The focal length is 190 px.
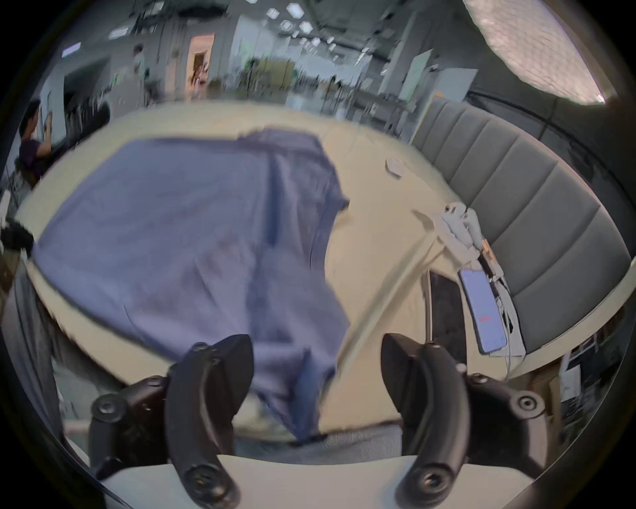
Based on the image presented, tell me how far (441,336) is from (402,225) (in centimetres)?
22.0

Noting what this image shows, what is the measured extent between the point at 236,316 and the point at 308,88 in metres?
6.922

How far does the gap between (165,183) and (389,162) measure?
2.077ft

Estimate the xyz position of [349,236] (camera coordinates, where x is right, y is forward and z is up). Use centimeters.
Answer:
(4.9, 29.1, 2.9)

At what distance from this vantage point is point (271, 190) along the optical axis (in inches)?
12.25

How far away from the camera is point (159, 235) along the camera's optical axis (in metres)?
0.207

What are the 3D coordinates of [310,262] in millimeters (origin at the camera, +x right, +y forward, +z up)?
(-10, 238, -10)

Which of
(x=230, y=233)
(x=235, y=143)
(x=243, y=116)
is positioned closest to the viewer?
(x=230, y=233)

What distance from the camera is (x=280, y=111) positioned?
29.57 inches

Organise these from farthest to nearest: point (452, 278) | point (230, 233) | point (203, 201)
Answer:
point (452, 278)
point (203, 201)
point (230, 233)

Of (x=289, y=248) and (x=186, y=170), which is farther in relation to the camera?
(x=186, y=170)

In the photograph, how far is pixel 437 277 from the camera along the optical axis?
278 mm

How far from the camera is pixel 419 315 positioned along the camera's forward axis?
0.226 metres

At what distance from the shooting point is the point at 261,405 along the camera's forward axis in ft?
0.433

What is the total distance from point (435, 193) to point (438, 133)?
0.427 metres

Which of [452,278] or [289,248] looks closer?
[289,248]

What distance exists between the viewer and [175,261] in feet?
0.620

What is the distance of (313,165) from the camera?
39.0 cm

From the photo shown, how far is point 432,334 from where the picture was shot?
0.212m

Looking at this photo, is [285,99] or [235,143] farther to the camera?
[285,99]

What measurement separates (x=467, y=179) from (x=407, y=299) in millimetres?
576

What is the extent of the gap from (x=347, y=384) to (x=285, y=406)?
66 millimetres

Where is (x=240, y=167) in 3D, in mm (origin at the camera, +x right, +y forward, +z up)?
(-157, 337, 177)
